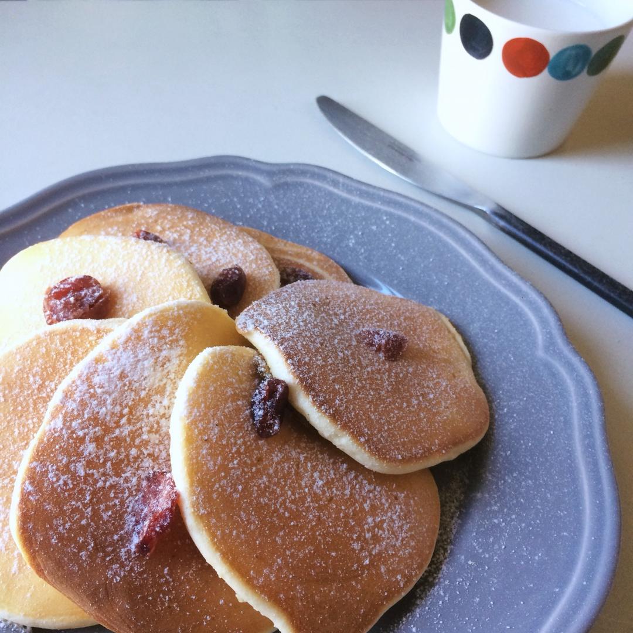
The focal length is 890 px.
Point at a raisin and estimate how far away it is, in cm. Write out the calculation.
Location: (155, 510)
Endpoints: (144, 554), (164, 471)
Size in the image = √((164 - 144)² + (554 - 471)²) = 85 px
True size ≈ 2.4 cm
Distance from the camera = focal length × true size / size in the image = 890 × 2.4 / 85 = 25.1 cm
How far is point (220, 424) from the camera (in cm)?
26.0
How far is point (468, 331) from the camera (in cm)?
31.6
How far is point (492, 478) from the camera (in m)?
0.281
